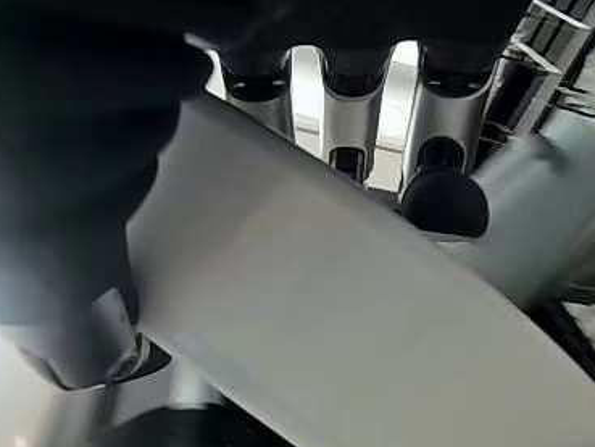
In this picture, how far from the camera is point (x=397, y=438)? Answer: Approximately 10.2 centimeters.
So how far is point (x=166, y=165) from point (x=397, y=438)? Answer: 7.0 centimeters
Give me the depth of point (x=183, y=218). Answer: Roughly 9.1 centimeters.
